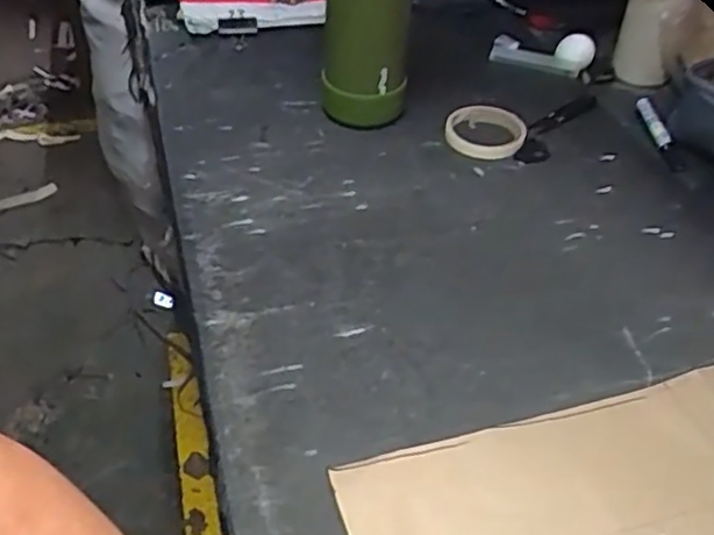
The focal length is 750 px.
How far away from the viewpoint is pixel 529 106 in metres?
0.877

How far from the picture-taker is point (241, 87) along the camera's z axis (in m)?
0.906

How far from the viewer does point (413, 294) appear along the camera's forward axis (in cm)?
63.9

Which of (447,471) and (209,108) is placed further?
(209,108)

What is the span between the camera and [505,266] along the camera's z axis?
674mm

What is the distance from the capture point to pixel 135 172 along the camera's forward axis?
4.606 ft

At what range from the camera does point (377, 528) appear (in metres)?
0.480

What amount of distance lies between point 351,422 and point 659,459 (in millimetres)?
222

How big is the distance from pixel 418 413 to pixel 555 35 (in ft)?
2.346

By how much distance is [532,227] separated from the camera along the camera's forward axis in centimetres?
72.0

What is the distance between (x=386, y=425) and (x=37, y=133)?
227.6 cm

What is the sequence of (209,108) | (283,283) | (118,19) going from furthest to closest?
(118,19) → (209,108) → (283,283)

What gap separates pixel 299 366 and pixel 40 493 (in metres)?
0.281

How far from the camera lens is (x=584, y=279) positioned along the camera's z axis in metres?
0.672

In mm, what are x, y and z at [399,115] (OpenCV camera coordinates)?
(48, -172, 847)

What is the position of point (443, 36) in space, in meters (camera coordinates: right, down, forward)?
(0.118, -0.313, 1.016)

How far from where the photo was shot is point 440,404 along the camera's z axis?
1.831 feet

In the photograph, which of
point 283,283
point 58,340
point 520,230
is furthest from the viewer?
point 58,340

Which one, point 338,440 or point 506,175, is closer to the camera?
point 338,440

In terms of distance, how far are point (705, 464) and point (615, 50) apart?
622mm

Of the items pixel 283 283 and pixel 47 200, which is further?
pixel 47 200

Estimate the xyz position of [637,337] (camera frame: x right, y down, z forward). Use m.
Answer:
(0.234, 0.059, 0.623)

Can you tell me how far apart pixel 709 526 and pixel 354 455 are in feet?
0.793
